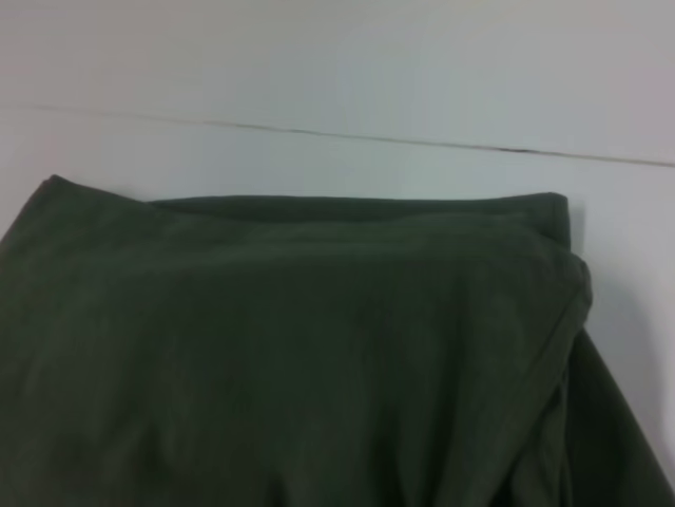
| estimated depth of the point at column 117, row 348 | 10.7 in |
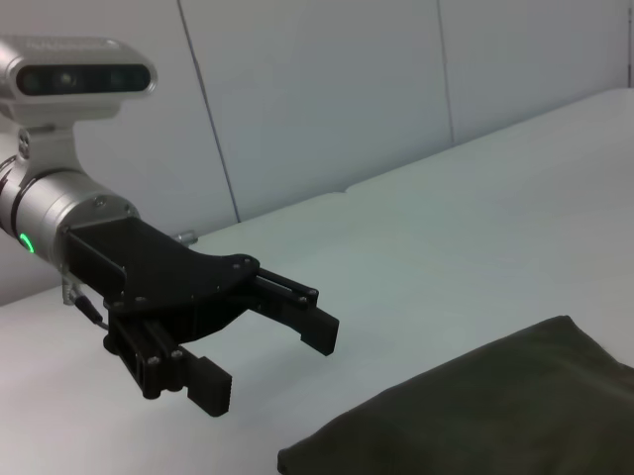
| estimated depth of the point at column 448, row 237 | 26.7 in |
